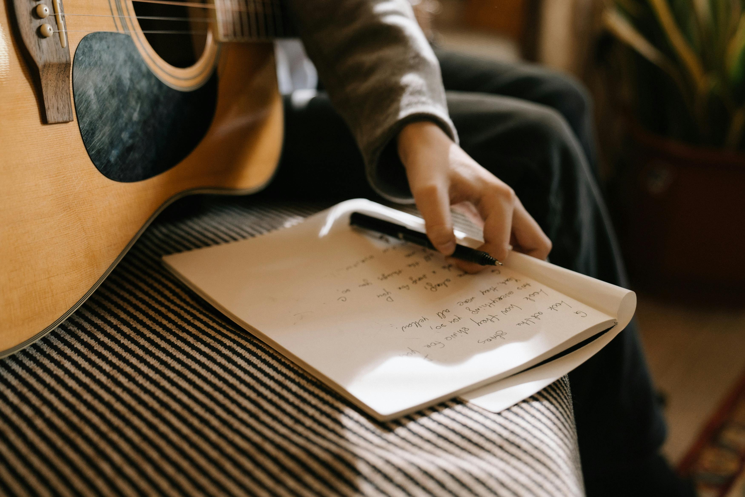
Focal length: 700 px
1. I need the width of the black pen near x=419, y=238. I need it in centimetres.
Approximately 1.0 centimetres
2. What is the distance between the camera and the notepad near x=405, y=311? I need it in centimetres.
Approximately 49.5 centimetres
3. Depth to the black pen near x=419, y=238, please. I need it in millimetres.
Approximately 564 millimetres
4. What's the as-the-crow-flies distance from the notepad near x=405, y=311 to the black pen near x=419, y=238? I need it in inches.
Approximately 3.5 inches
